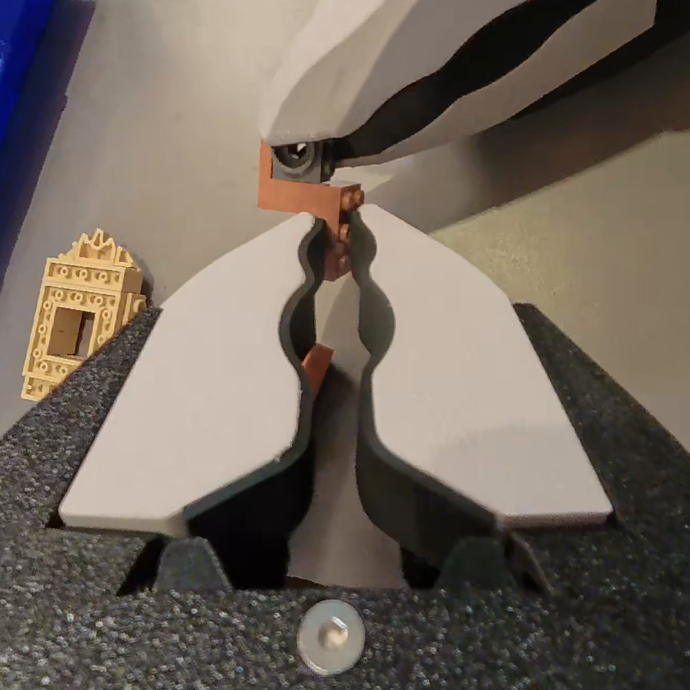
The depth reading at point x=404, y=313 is 94mm.
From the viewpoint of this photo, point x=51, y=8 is 215mm away.
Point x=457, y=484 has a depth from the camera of 71mm.
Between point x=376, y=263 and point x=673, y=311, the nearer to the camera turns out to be point x=376, y=263.
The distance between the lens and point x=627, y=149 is 155mm.
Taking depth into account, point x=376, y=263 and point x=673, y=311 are 95mm apart.
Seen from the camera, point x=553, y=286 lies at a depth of 159mm.
